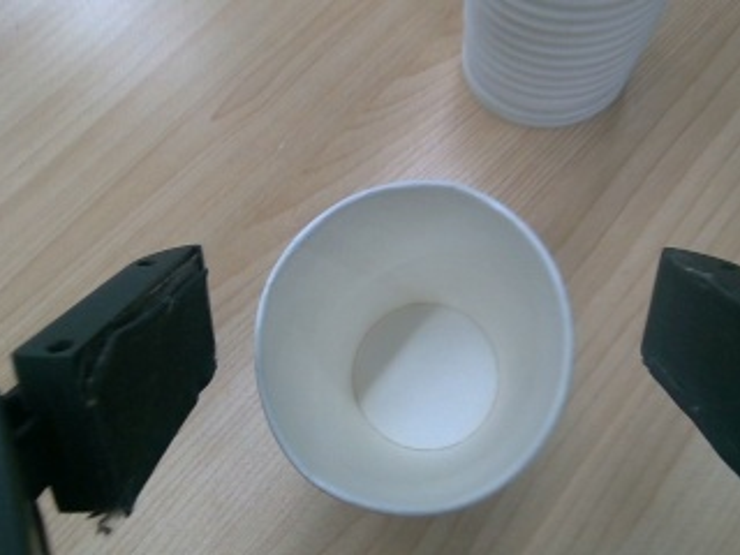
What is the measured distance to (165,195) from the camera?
0.744ft

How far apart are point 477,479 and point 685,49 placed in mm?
211

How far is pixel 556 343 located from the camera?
0.365ft

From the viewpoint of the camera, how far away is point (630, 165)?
0.20 m

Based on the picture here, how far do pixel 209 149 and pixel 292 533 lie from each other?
16.3 cm

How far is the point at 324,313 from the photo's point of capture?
0.488ft

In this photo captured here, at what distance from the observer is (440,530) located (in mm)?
168

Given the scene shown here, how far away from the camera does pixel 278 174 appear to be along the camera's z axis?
8.70 inches

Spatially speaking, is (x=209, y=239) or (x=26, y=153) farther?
(x=26, y=153)

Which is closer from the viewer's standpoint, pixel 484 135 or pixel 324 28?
pixel 484 135

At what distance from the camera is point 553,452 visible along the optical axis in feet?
0.56

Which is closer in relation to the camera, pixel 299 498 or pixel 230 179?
pixel 299 498

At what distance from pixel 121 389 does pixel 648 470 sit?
0.543ft

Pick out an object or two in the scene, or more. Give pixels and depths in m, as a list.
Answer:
- single paper cup (417, 348): 0.188 m

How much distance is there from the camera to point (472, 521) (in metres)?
0.17

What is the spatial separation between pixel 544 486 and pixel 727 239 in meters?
0.12

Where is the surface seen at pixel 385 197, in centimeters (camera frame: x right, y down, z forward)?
(0.4, -2.0, 12.4)

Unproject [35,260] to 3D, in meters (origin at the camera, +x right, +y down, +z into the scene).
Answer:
(-0.146, -0.008, 0.226)
